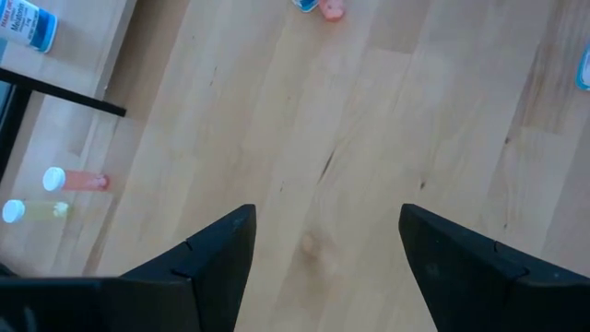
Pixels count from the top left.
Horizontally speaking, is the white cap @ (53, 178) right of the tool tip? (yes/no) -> No.
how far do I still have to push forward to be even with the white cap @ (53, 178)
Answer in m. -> 0.210
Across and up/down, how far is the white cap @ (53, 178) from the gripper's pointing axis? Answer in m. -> 0.284 left; 0.068 down
